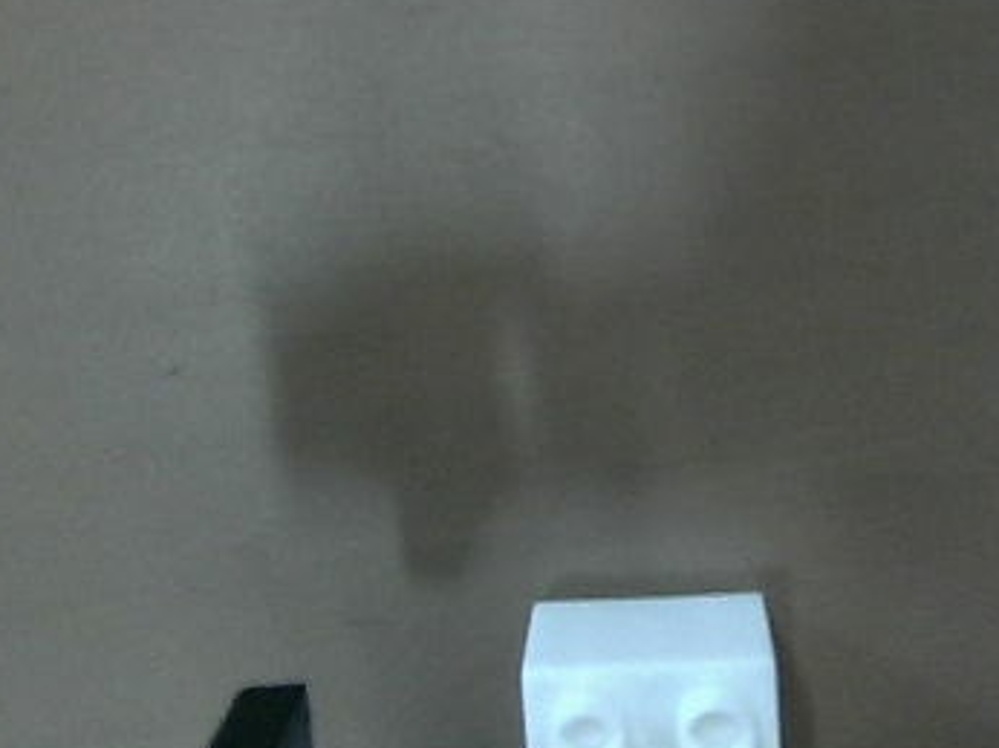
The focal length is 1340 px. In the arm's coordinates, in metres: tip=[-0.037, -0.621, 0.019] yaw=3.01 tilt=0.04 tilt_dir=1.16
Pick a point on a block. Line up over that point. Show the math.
Block: at (653, 743)
Spot straight below the gripper: (717, 647)
Error right in the picture ≈ -0.008 m
Error up in the picture ≈ -0.013 m
Picture right, in the arm's axes = (cos(yaw), sin(yaw)) = (cos(3.01), sin(3.01)) = (-0.991, 0.131)
Picture up, in the arm's axes = (-sin(yaw), cos(yaw)) = (-0.131, -0.991)
Move = error right × picture right + error up × picture up = -0.008 × (-0.991, 0.131) + (-0.013) × (-0.131, -0.991) = (0.010, 0.012) m
Target = tip + move = (-0.037, -0.621) + (0.010, 0.012) = (-0.027, -0.609) m
Distance to move = √(0.010² + 0.012²) = 0.016 m
Lined up to begin with (within 0.02 m)? 0.016 < 0.02, so yes
